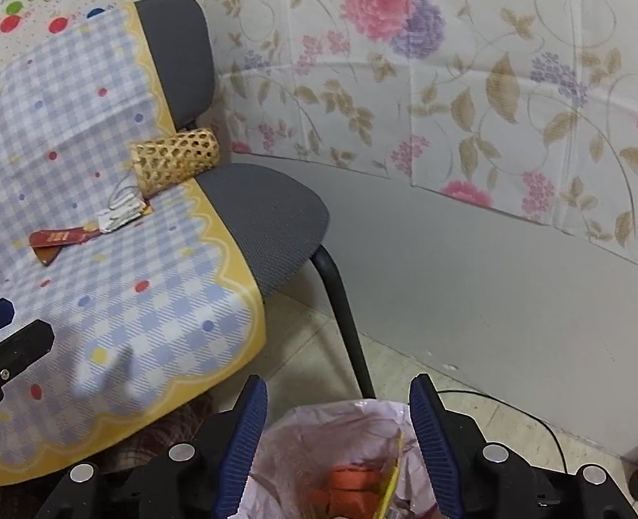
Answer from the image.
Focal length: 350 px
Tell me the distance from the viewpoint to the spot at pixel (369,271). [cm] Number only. 68.9
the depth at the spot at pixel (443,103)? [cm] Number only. 41.0
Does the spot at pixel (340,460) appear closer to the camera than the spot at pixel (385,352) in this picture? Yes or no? yes
